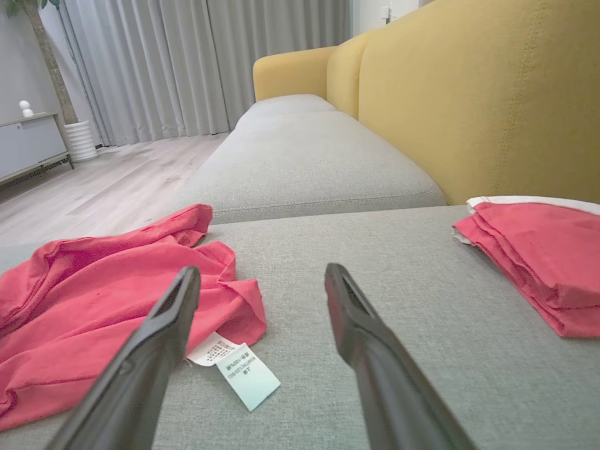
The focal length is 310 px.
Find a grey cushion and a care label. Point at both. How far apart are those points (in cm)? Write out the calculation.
Grey cushion: pixel (300, 164), depth ≈ 65.4 cm
Care label: pixel (245, 370), depth ≈ 18.8 cm
Gap across the image ≈ 27.5 cm
Depth gap = 65.4 − 18.8 = 46.6 cm
Distance = √(gap across the image² + depth gap²) = √(27.5² + 46.6²) = 54.1 cm
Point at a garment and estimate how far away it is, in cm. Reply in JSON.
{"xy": [575, 254], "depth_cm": 20.9}
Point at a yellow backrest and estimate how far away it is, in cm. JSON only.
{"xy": [509, 83], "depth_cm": 42.3}
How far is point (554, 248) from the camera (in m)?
0.219
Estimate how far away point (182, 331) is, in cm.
8.6
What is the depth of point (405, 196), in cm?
54.0
